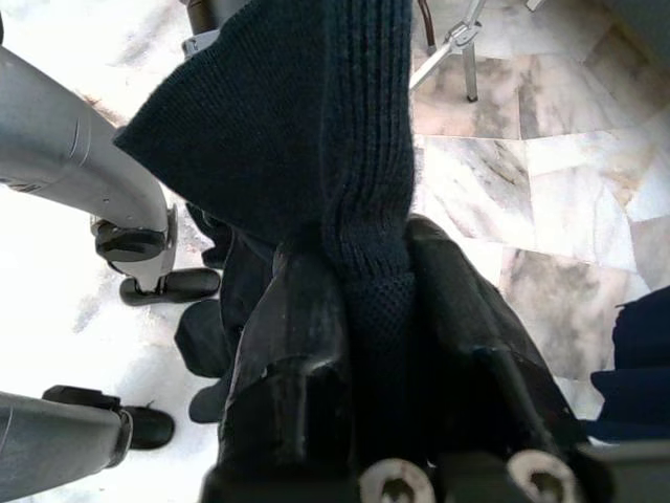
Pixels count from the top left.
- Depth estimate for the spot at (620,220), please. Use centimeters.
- Around 110.1 centimeters.
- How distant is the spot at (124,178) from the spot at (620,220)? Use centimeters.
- It's about 117.9 centimeters.
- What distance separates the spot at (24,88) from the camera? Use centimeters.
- I'd estimate 28.0 centimeters.
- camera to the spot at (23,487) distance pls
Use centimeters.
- 31.1 centimeters or so.
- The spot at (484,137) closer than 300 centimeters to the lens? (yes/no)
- yes
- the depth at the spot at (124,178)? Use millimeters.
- 389 millimeters from the camera.
